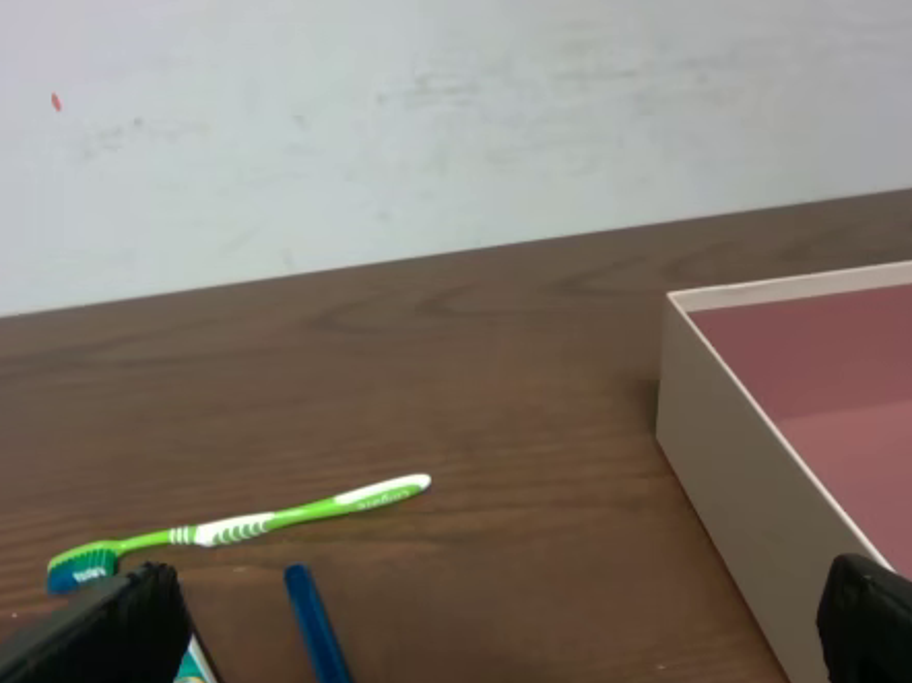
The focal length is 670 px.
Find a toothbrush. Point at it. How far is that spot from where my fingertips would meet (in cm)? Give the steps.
Where the fingertips would meet: at (480, 593), depth ~ 9.5 cm
Toothbrush: at (89, 562), depth ~ 31.5 cm
Ahead = object depth - fingertip depth = 31.5 - 9.5 = 22.0 cm
Right of the fingertips ~ -18.8 cm
Down from the fingertips ~ 6.4 cm
Total distance = sqrt(ahead**2 + right**2 + down**2) = sqrt(22.0**2 + (-18.8)**2 + 6.4**2) = 29.6 cm
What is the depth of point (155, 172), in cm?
54.1
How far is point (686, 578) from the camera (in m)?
0.295
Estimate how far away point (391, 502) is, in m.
0.348
